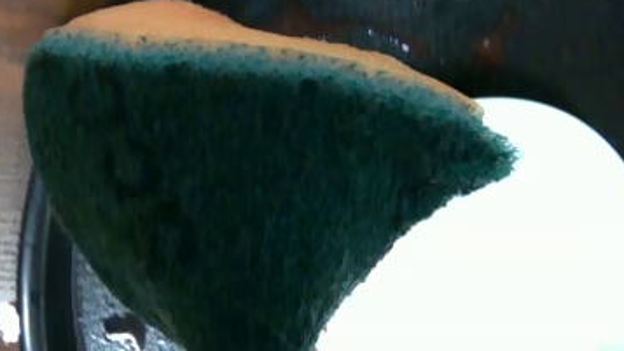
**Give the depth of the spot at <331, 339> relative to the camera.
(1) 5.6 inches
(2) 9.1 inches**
(2)

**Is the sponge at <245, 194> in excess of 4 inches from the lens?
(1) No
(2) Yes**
(1)

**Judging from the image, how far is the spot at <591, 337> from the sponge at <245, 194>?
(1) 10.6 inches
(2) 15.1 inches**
(1)

